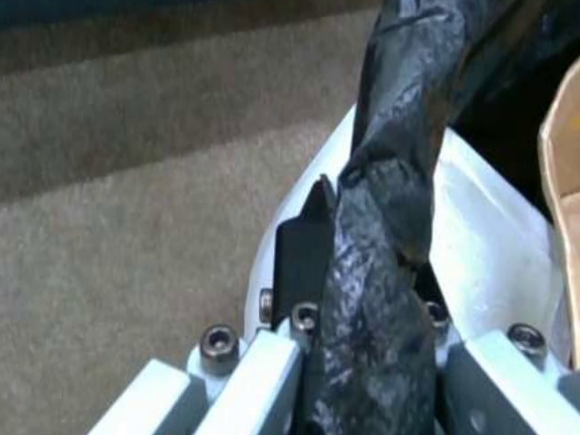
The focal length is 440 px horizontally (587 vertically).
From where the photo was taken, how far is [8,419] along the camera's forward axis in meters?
0.37

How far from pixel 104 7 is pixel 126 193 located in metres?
0.19

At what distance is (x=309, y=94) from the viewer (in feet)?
1.88

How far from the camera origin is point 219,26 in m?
0.57

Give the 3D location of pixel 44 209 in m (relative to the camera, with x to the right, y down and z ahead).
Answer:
(-0.242, -0.006, 0.436)

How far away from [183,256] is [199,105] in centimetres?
14.6

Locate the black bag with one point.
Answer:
[407, 114]

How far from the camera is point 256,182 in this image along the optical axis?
0.51m

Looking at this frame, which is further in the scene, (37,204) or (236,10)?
(236,10)

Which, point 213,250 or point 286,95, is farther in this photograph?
point 286,95

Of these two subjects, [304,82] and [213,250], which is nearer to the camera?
[213,250]

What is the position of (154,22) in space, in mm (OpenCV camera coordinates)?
(-170, -183, 549)

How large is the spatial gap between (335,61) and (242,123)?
16.0 cm

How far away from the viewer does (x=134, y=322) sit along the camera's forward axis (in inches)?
16.62

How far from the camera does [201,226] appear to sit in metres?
0.47

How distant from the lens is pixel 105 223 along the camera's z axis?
0.45m

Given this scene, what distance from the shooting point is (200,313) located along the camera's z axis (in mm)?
443

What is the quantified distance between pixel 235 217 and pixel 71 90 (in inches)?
8.25
